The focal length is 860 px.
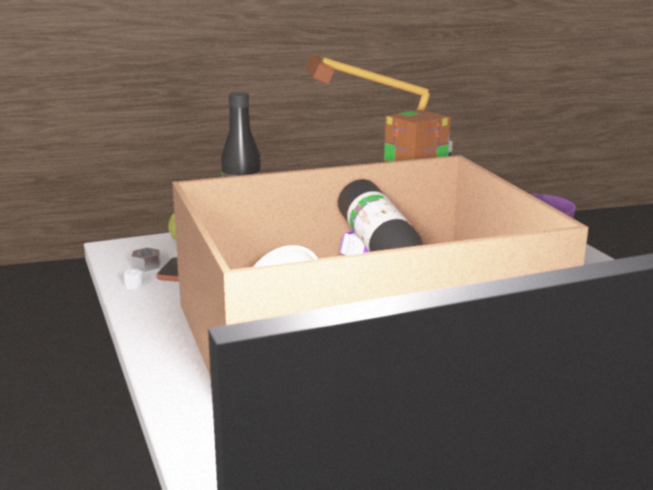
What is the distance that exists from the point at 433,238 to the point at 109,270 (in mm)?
467

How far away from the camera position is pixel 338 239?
3.829 feet

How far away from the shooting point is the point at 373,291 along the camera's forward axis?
867mm

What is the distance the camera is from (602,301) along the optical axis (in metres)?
0.534

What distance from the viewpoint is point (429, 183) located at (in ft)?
3.878

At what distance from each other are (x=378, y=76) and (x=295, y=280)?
0.600 metres

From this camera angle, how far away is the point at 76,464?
7.583ft

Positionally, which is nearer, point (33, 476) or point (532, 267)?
point (532, 267)

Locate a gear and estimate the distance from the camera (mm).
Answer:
[133,278], 1173 mm

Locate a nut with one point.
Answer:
(146, 259)

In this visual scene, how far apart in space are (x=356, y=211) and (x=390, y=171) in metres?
0.117

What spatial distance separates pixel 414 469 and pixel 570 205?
734mm

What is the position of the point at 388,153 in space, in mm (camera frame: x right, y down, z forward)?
(93, -136, 1282)

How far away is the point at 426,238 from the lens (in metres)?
1.212

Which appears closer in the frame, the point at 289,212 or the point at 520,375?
the point at 520,375

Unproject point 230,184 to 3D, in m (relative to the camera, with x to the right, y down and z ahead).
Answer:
(-0.122, -0.077, 1.089)

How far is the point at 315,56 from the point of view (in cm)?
134.1

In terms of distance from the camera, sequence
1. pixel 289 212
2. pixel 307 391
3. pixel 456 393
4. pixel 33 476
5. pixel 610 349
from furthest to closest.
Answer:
pixel 33 476 → pixel 289 212 → pixel 610 349 → pixel 456 393 → pixel 307 391

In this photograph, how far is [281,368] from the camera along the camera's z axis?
18.29 inches
